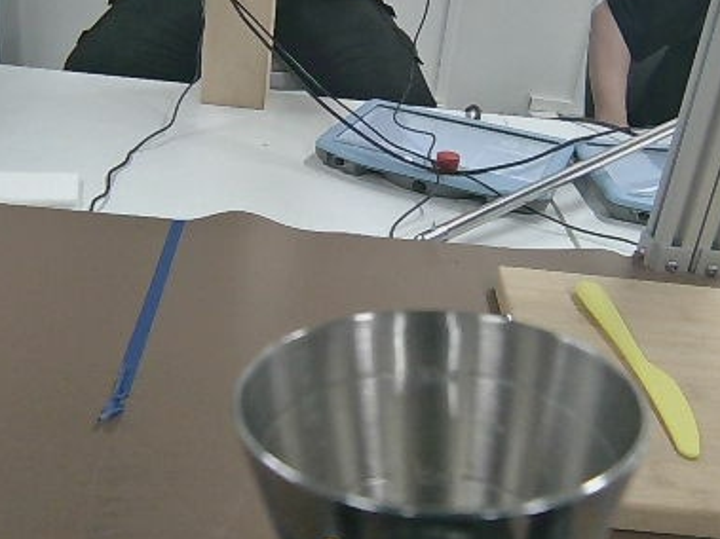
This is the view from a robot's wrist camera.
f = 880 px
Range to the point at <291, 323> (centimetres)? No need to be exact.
~57 cm
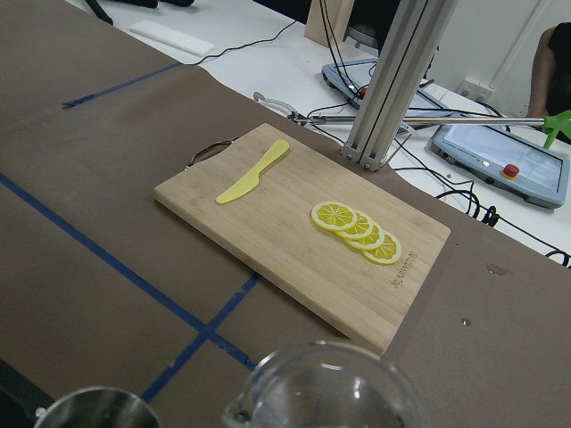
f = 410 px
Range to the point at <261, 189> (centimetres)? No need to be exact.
~55 cm
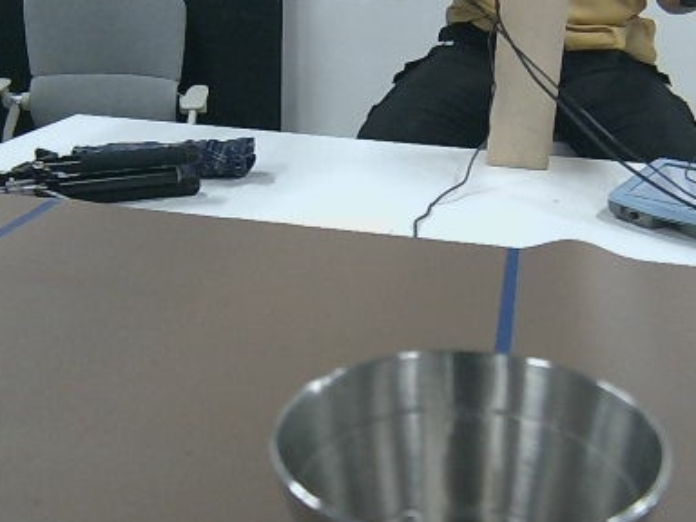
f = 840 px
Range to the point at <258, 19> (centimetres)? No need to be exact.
~239 cm
